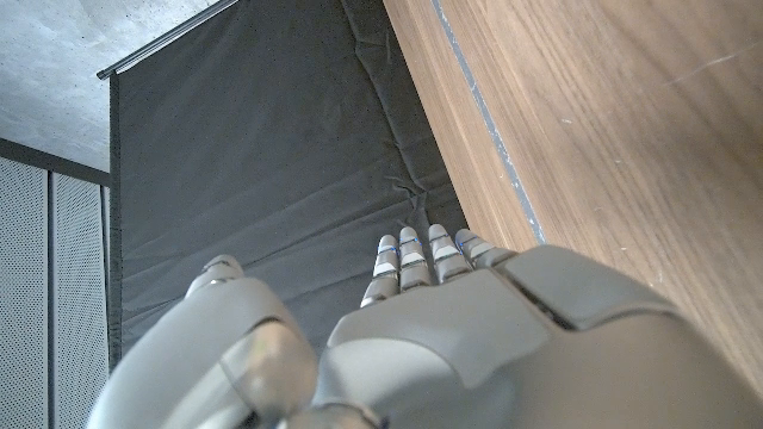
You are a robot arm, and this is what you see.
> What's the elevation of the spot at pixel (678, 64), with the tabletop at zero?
about 0 mm
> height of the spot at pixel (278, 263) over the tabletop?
about 404 mm
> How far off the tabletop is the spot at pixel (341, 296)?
about 283 mm
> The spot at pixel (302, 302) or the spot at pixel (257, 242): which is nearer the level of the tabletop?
the spot at pixel (302, 302)
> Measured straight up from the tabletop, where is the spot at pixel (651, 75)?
about 0 mm
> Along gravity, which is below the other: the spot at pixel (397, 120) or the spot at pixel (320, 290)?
the spot at pixel (397, 120)
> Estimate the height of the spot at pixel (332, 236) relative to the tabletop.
about 272 mm
